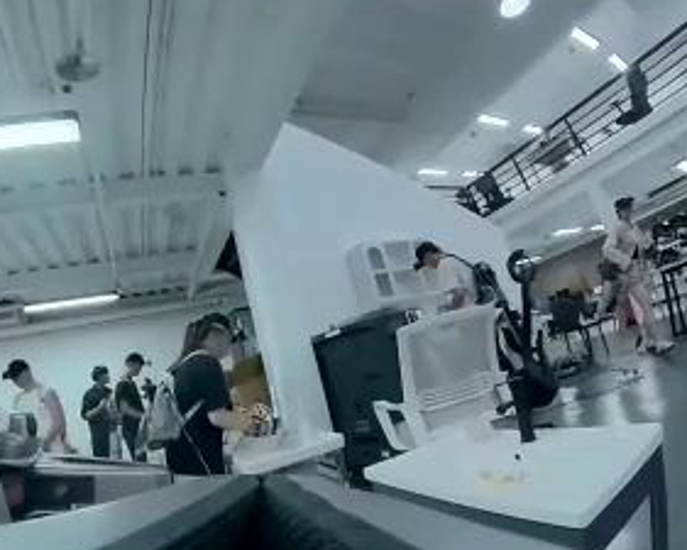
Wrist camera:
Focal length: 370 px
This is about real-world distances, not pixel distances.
Query: How far is the point at x=270, y=1 to the point at x=529, y=287? Spell it out.
Result: seven feet
Query: How far is the point at x=30, y=272 to the point at x=79, y=152? Spell it out.
Result: seven feet
Query: How far is the point at x=421, y=209 to the point at x=35, y=490? Spell it out.
Result: sixteen feet
